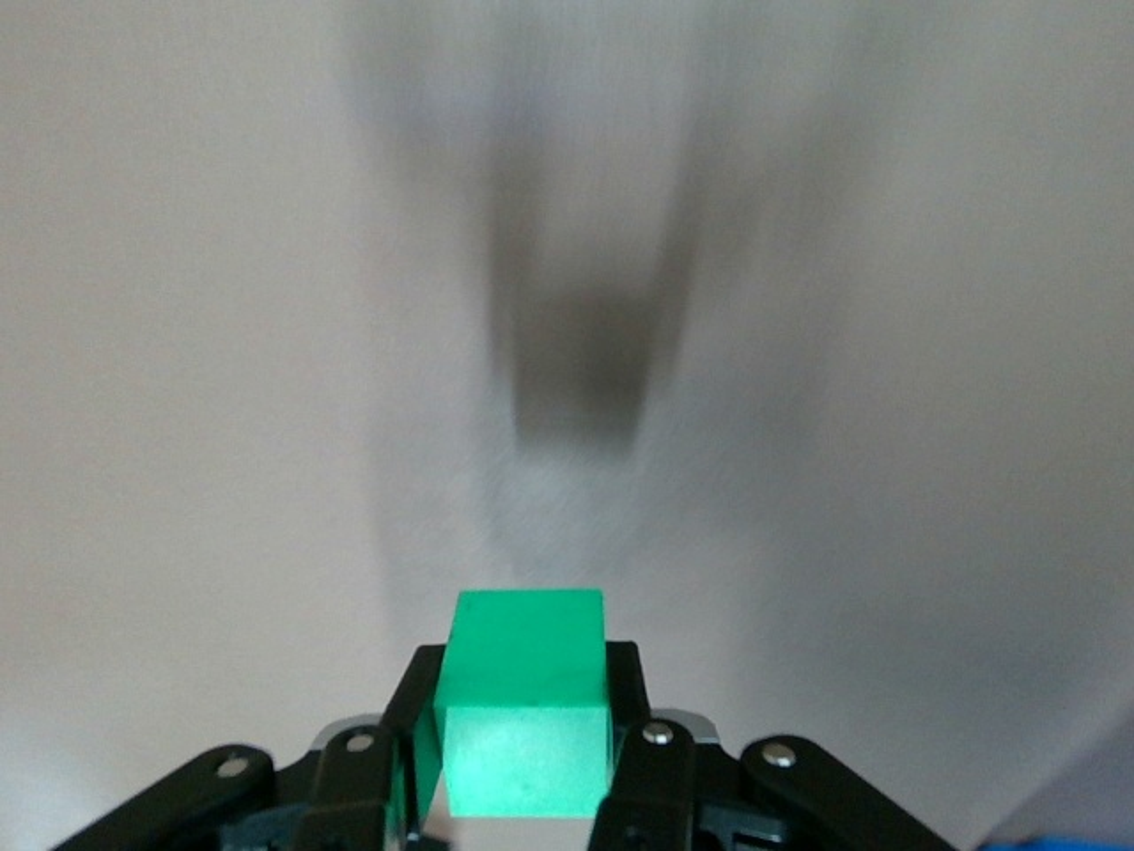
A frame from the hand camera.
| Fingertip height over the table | 68 millimeters. |
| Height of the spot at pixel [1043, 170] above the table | 0 millimeters. |
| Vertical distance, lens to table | 181 millimeters. |
